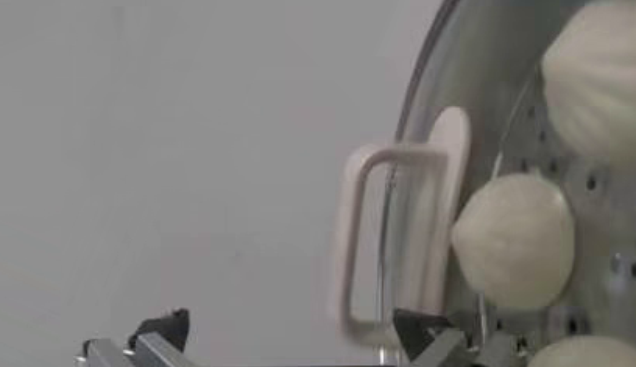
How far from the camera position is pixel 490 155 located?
0.35 m

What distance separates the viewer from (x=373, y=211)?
21.22 inches

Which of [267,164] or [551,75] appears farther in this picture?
[267,164]

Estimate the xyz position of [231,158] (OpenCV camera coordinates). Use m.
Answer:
(-0.089, -0.025, 0.516)

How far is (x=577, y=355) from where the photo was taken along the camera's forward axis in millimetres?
230

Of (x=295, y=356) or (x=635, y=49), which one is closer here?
(x=635, y=49)

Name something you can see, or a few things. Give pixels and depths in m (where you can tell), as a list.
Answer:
- cover (448,49): 0.319 m
- handle (349,244)
- baozi (515,238): 0.286 m

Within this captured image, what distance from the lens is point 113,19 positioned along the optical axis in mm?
496

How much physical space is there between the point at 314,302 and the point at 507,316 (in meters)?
0.23

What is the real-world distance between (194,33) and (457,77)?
0.29 m

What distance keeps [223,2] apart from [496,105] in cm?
30.6

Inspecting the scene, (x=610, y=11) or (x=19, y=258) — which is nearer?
(x=610, y=11)

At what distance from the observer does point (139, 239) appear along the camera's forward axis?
1.627ft

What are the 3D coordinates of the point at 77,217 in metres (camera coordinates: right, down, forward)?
(-0.240, 0.034, 0.485)

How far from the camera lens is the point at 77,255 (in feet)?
1.59

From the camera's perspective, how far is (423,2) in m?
0.54

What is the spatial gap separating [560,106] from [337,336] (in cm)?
36.2

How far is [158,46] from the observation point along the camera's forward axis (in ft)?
1.65
